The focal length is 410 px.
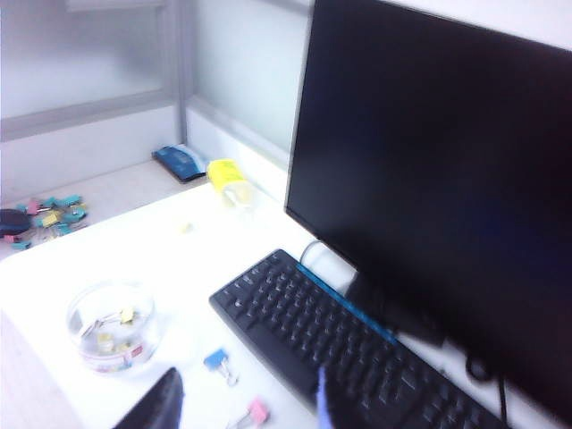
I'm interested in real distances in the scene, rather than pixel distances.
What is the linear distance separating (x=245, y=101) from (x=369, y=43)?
42.8cm

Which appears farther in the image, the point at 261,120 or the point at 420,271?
the point at 261,120

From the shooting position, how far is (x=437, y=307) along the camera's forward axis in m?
0.474

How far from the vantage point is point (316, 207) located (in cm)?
57.6

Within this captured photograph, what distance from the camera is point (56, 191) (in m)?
0.836

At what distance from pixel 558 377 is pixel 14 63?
2.946 feet

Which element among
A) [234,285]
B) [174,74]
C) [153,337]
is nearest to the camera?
[153,337]

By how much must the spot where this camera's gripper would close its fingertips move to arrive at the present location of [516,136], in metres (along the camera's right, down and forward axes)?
(0.195, -0.101, 0.243)

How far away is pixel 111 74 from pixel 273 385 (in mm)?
685

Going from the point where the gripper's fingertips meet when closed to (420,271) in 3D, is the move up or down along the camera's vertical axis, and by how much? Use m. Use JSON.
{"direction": "down", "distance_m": 0.030}

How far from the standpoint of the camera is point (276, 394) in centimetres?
49.1

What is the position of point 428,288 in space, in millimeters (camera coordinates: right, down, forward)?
(159, 87, 472)

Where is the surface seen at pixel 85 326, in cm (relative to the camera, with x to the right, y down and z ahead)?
(-24.9, 13.7, 49.4)

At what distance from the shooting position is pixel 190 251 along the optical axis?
668 millimetres

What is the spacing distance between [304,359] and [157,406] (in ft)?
1.478

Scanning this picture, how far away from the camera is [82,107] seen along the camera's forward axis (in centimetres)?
81.8

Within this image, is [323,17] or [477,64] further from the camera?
[323,17]

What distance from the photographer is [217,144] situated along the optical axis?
2.960 feet

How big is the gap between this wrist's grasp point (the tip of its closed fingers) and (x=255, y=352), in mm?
453

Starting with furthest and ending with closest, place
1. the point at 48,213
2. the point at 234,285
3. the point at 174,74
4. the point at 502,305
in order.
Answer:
the point at 174,74, the point at 48,213, the point at 234,285, the point at 502,305

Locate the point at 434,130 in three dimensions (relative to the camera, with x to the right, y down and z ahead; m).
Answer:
(0.138, -0.079, 0.393)

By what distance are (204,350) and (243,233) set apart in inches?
9.43

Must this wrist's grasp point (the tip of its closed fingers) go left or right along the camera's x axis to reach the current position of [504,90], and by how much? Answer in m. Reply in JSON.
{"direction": "right", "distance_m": 0.183}

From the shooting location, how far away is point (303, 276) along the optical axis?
0.604m

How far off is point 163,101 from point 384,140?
64.8 cm

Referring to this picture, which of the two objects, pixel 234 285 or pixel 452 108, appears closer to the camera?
pixel 452 108

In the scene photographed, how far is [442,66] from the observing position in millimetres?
366
